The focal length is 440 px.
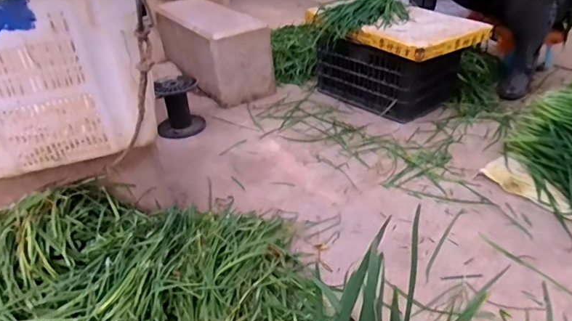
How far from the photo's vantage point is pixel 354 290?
0.913 ft

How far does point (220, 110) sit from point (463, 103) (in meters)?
0.85

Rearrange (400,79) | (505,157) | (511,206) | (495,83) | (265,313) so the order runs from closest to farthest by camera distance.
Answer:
1. (265,313)
2. (511,206)
3. (505,157)
4. (400,79)
5. (495,83)

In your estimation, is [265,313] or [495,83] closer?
[265,313]

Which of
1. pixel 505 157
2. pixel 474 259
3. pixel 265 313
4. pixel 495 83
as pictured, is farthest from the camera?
pixel 495 83

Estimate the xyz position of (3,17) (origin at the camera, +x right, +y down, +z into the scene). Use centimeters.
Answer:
(-44.9, -22.8, 68.8)

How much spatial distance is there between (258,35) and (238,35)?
7.9cm

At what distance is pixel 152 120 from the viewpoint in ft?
2.86

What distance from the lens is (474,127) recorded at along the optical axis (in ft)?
4.65

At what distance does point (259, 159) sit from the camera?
54.80 inches

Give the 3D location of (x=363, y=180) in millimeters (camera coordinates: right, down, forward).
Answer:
(218, 57, 1244)

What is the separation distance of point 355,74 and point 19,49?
108.9 cm

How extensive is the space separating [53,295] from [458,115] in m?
1.28

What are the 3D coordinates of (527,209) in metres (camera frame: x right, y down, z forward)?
(0.585, 0.120, 1.090)

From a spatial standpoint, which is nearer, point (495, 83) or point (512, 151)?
point (512, 151)

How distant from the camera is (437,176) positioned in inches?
48.60

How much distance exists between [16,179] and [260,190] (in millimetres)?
626

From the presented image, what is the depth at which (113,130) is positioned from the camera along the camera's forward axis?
86.8cm

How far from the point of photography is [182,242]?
913 millimetres

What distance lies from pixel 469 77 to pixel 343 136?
518 mm

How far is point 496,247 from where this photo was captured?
998 millimetres

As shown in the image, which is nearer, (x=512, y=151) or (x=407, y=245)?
(x=407, y=245)

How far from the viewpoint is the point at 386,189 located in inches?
46.82
